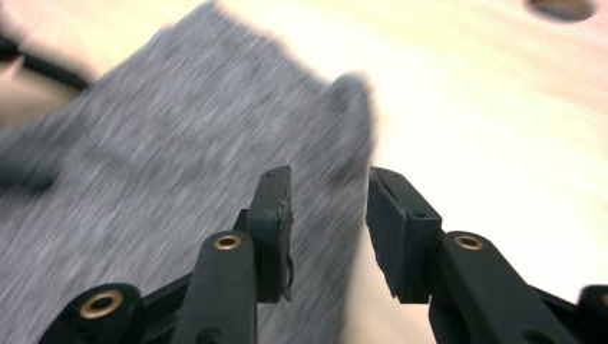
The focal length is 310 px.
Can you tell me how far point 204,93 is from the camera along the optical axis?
8.82 inches

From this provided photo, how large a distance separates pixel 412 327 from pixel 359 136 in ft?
0.348

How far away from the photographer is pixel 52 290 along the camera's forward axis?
0.509 ft

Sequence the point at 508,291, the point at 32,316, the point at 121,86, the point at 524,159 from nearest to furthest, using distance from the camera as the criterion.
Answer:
the point at 508,291, the point at 32,316, the point at 524,159, the point at 121,86

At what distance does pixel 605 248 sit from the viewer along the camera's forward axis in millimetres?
152

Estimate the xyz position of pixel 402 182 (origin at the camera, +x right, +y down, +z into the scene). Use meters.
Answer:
(0.029, 0.003, 0.092)

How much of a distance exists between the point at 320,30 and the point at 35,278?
24.6 cm

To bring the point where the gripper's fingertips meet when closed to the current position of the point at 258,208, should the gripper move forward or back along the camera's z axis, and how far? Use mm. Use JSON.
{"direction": "back", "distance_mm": 34}

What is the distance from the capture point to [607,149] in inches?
7.07

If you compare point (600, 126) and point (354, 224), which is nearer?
point (354, 224)

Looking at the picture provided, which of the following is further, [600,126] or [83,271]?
[600,126]

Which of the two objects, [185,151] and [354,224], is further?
[185,151]

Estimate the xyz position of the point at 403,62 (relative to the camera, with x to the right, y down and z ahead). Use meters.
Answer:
(0.073, -0.080, 0.227)

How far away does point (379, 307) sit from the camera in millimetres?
146

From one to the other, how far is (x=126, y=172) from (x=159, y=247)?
0.057 m

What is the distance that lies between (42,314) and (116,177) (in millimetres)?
78

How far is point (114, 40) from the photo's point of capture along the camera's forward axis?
0.265 metres

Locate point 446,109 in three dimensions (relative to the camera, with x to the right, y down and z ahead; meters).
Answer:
(0.093, -0.040, 0.203)

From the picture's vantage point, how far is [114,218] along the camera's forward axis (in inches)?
6.85

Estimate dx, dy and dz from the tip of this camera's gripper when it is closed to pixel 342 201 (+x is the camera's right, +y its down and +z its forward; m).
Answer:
(0.012, 0.010, 0.060)

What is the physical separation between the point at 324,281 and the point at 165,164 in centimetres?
11.9

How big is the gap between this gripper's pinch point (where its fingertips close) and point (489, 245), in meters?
0.056

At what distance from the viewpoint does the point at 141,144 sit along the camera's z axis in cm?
20.1

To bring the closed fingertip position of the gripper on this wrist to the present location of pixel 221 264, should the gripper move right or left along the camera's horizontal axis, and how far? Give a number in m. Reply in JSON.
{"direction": "left", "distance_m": 0.025}

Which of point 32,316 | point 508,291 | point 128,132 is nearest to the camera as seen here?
point 508,291

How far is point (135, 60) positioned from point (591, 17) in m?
0.357

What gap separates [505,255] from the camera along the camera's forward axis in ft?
0.503
